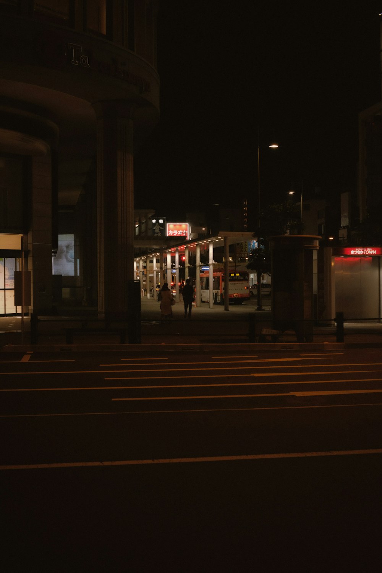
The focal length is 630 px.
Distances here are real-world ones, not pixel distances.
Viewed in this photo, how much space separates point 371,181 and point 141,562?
57.7 m

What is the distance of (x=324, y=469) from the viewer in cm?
629

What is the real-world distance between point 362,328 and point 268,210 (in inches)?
536

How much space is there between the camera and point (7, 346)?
1812cm

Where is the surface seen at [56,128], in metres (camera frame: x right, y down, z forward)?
(-6.83, -8.02, 31.97)

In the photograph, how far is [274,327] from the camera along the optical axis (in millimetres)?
20359

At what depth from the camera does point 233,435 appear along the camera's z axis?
778 centimetres

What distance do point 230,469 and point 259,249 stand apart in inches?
1207

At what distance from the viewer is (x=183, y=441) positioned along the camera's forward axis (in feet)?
24.6

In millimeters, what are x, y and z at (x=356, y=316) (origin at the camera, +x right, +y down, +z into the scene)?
(7049, 1257, 26672)

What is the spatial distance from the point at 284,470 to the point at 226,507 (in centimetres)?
125

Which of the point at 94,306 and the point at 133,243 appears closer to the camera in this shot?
the point at 133,243

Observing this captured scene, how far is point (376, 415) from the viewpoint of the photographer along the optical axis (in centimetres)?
892

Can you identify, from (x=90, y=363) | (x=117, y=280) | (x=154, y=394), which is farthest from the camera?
(x=117, y=280)

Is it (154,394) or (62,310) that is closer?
(154,394)

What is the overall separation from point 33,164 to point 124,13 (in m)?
8.66

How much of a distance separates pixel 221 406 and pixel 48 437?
3.02 meters

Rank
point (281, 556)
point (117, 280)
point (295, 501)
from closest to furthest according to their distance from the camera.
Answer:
point (281, 556), point (295, 501), point (117, 280)

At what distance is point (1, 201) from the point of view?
3056cm

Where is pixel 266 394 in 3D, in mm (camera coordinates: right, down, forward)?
(1305, 1864, 10812)

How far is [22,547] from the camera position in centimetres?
438

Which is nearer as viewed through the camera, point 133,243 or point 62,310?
point 133,243

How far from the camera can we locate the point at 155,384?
39.4ft
